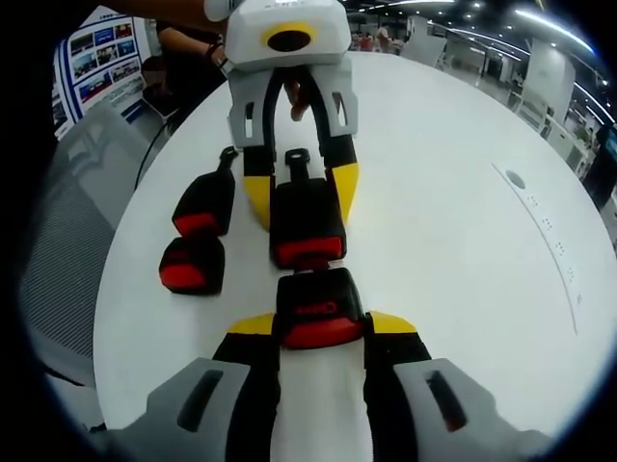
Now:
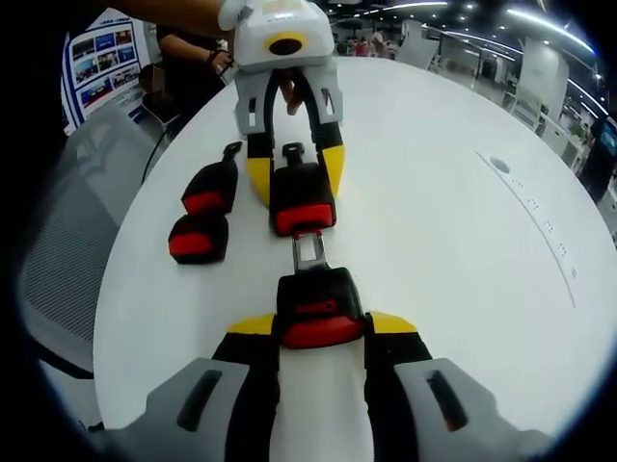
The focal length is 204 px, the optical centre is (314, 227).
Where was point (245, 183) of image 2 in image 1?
[242, 200]
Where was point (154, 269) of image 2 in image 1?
[148, 292]
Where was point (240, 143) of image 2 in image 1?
[237, 152]
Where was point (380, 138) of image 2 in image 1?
[392, 145]
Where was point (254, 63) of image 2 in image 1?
[251, 60]
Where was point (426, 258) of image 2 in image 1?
[441, 295]
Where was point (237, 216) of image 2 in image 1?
[234, 235]
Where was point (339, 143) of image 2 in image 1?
[352, 161]
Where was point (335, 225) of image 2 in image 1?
[345, 256]
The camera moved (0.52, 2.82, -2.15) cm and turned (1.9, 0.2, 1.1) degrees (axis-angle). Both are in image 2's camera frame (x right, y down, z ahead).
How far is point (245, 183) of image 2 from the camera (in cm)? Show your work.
In image 1: (242, 200)
Lens distortion: small
Corrected for the turn = (242, 200) rotated by (-1.9, -0.2, -1.1) degrees = (241, 208)
Shift in y = 208 - 183 = 25 px
Pixels from centre = 208 - 227 = -19 px
Depth = (focal length × move down - pixels from centre × move ahead) / shift = (204 × 2.82 - (-19) × (-2.15)) / 25 = (575.28 - 40.85) / 25 = 534.43 / 25 = 21.4 cm
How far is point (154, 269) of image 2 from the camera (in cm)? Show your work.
In image 1: (148, 292)
Lens distortion: too large to triangulate
Depth by eye ≈ 15.9 cm
